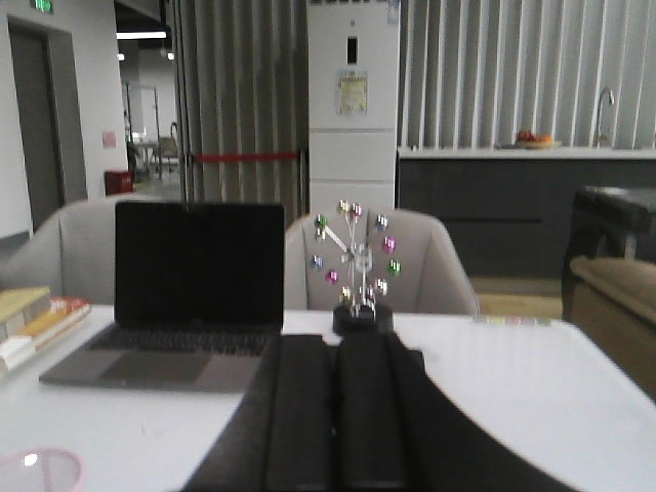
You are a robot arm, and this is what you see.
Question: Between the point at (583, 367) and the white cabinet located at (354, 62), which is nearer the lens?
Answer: the point at (583, 367)

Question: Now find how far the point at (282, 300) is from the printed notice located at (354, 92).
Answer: 269.9 cm

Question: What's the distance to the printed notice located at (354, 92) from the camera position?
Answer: 334.5 cm

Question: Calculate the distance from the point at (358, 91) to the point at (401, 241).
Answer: 243.8 cm

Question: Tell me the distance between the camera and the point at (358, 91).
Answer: 333.9 cm

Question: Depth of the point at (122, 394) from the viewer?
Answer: 66.7 cm

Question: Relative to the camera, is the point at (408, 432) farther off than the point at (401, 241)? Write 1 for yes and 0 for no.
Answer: 0

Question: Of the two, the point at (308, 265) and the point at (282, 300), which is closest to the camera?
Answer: the point at (282, 300)

